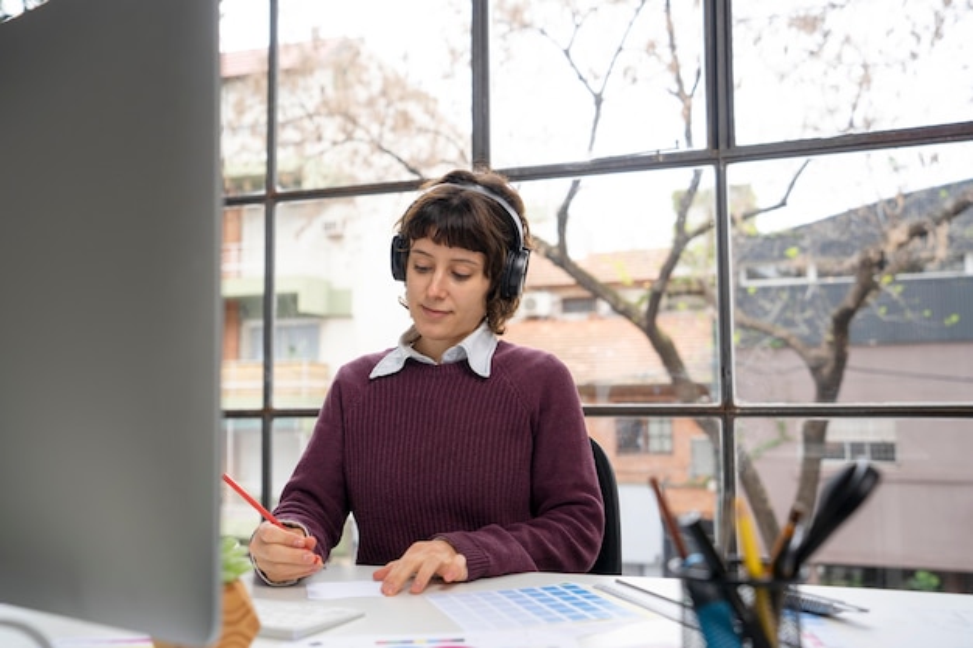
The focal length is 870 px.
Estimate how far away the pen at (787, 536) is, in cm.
60.8
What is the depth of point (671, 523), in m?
0.678
